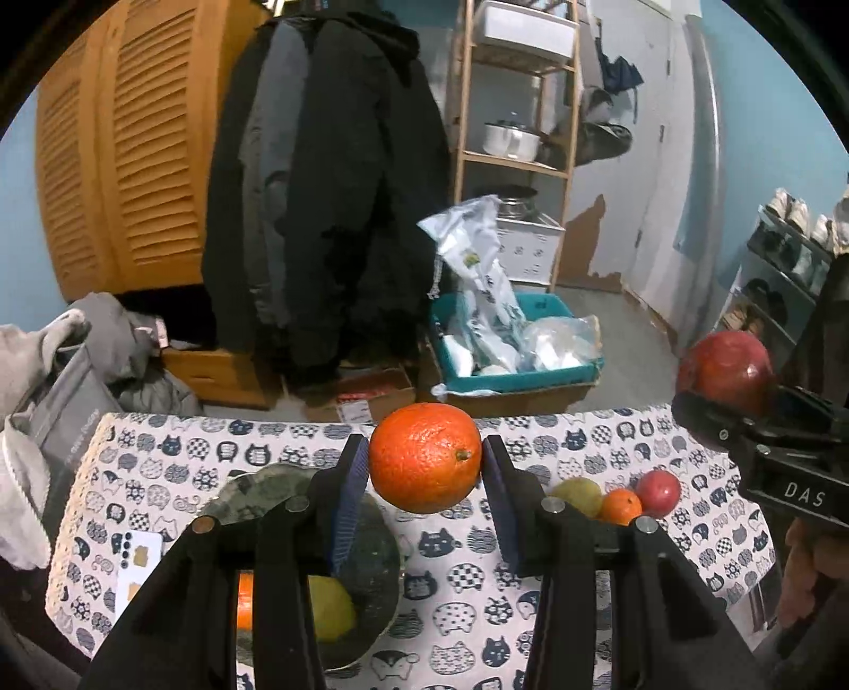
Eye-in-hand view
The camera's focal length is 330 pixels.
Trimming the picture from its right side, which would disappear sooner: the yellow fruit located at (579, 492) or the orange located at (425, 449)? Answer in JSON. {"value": "the yellow fruit"}
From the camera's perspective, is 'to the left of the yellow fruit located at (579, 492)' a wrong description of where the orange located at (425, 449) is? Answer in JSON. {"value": "no"}
